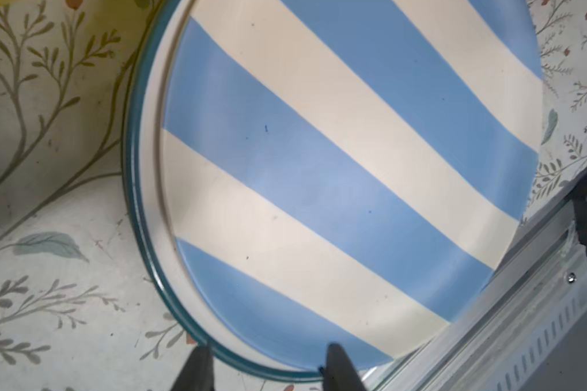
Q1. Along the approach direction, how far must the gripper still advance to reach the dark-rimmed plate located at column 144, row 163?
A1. 2.2 inches

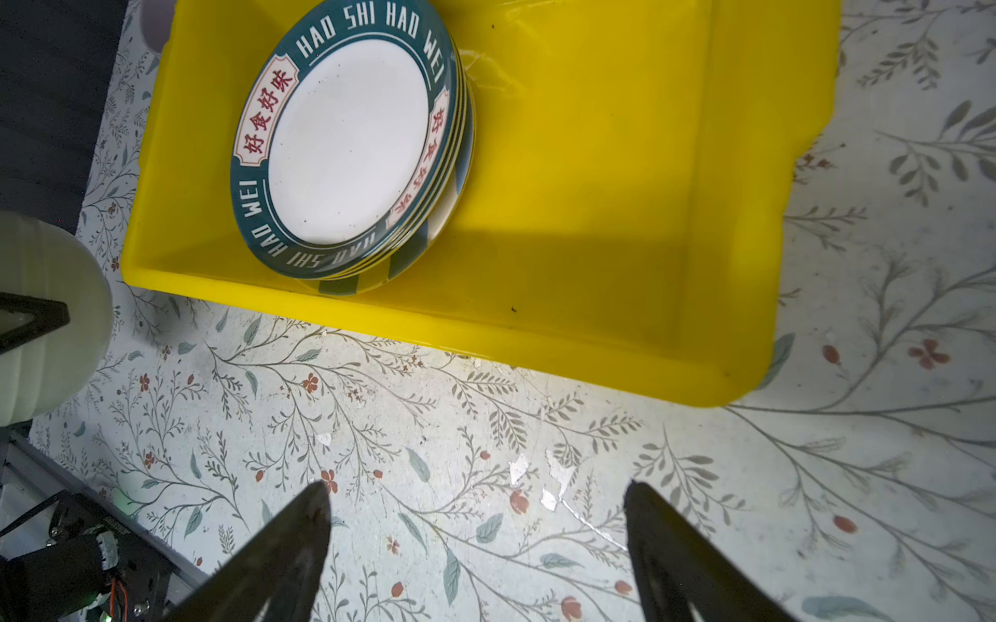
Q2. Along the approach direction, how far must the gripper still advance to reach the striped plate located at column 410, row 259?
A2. 6.3 inches

